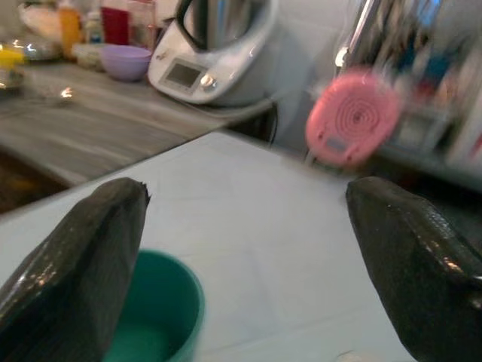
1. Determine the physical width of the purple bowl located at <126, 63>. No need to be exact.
0.13 m
